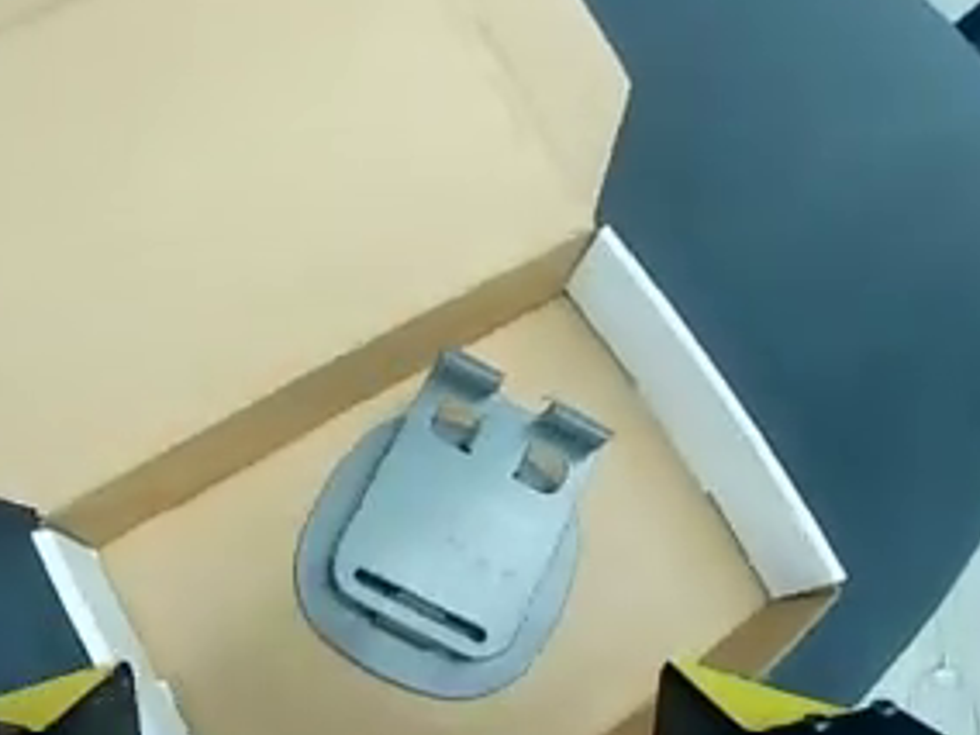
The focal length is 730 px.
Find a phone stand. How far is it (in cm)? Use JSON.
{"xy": [450, 560], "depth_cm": 22.0}
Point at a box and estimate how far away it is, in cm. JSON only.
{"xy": [709, 422], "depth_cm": 23.4}
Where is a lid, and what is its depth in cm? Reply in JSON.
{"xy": [188, 160], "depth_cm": 19.5}
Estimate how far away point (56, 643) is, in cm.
21.0
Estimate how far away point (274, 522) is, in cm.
23.0
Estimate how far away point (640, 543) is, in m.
0.24
